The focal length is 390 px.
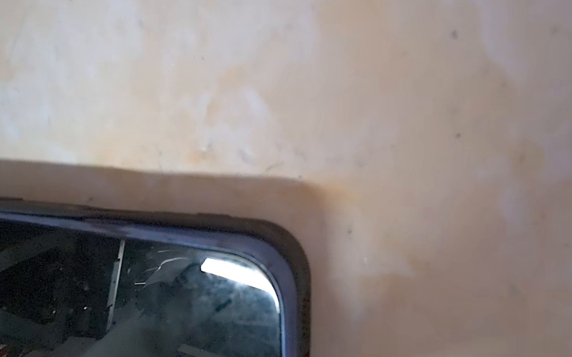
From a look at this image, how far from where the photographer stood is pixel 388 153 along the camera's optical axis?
79 millimetres

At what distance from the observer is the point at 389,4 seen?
74mm

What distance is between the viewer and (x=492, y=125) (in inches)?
2.87

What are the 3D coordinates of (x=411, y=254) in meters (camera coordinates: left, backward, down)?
(-0.027, -0.082, 0.016)

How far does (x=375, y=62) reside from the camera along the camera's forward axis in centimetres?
7.7

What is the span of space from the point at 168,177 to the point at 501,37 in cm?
7.4

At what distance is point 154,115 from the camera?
3.67 inches

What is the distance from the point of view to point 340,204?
84 mm

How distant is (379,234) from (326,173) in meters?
0.017

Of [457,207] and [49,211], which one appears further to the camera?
[49,211]

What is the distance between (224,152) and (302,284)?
0.109ft

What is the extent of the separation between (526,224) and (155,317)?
83mm

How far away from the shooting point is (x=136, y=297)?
91 millimetres

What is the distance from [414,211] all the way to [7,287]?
112 mm

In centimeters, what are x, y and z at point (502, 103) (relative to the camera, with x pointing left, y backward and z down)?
(-3.9, -7.2, -1.2)

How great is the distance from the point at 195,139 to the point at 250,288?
0.115ft

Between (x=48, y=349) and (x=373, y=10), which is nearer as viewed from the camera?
(x=373, y=10)

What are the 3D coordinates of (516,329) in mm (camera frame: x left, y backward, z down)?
(-48, -78, 30)

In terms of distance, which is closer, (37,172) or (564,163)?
(564,163)

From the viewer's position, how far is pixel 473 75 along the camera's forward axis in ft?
0.237

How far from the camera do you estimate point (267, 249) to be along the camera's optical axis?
80 millimetres
